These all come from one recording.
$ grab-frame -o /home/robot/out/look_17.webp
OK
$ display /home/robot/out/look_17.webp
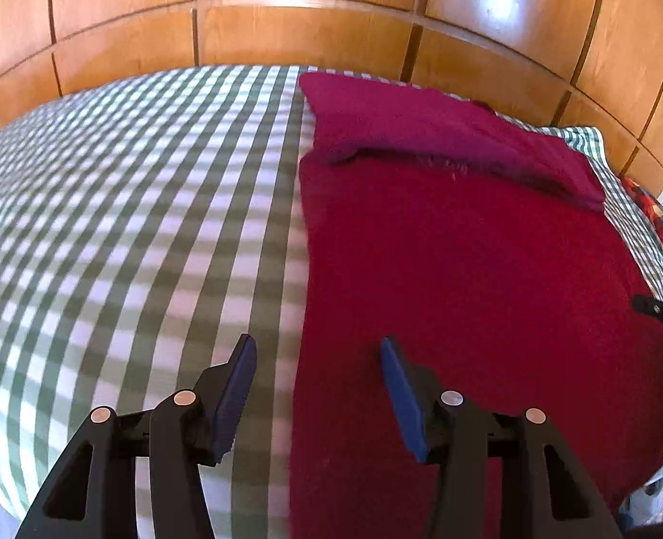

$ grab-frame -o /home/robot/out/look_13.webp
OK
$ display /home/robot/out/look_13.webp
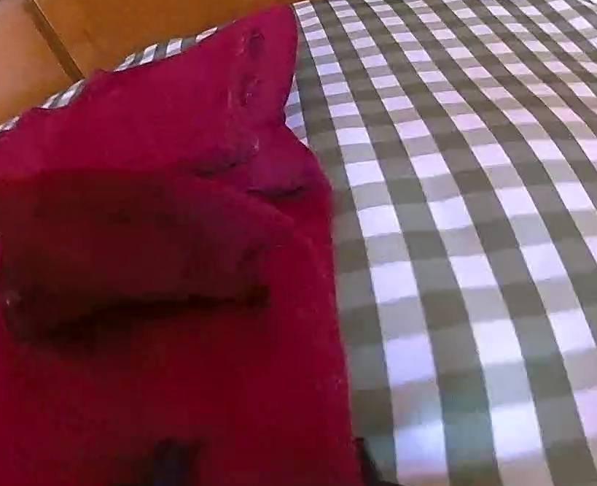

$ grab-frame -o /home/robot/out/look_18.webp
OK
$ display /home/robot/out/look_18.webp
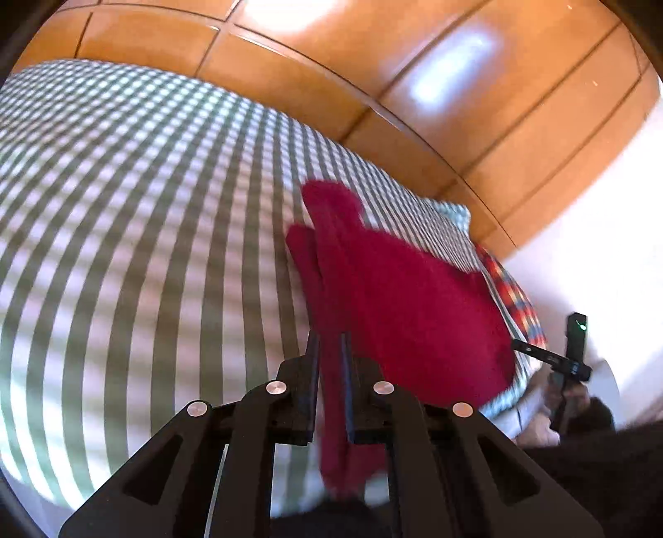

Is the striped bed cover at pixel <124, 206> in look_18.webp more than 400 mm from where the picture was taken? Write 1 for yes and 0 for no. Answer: 0
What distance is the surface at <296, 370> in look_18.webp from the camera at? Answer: 86 mm
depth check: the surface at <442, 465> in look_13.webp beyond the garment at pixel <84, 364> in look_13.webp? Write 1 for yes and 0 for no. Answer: 0
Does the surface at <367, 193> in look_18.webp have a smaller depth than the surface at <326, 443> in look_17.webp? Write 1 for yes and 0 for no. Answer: 0
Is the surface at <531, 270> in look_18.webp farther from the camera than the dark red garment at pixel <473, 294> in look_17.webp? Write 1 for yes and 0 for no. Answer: 1
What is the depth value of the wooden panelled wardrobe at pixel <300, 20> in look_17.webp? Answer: 362 mm
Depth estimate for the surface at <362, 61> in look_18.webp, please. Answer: 403 mm
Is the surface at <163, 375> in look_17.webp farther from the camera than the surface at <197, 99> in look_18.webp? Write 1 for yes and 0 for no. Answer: 0
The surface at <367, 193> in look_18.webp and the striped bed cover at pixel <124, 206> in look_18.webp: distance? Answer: 369 mm
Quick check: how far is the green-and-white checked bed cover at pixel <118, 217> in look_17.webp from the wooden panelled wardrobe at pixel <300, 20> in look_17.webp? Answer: 436 mm
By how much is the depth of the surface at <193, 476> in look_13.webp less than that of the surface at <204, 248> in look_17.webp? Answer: 63 mm
